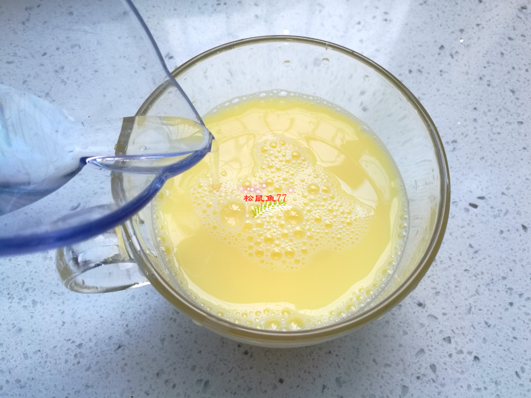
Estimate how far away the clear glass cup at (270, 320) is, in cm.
20.1
